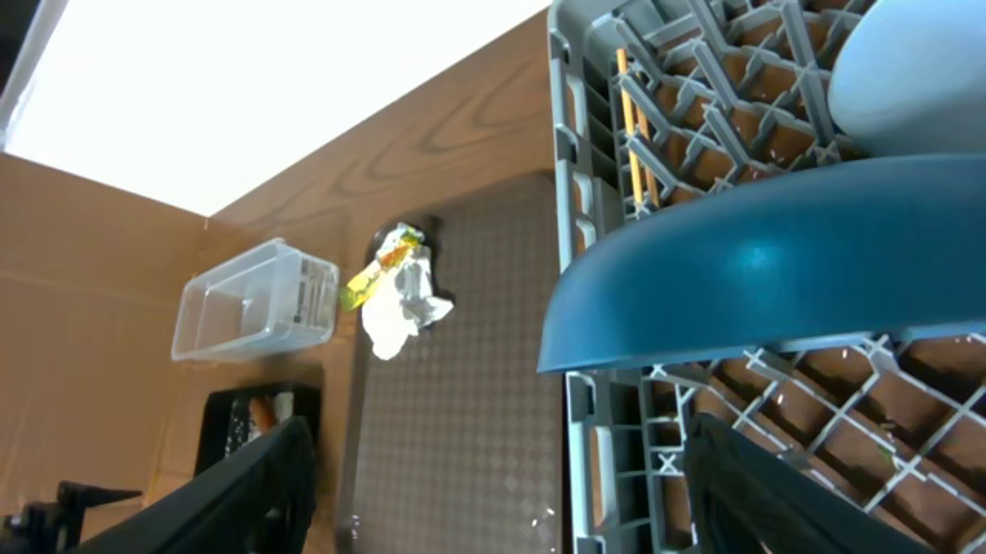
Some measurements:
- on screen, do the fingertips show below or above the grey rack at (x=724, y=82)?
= below
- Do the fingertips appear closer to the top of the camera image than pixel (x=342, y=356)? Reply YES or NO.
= NO
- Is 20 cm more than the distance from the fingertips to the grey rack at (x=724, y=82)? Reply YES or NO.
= NO
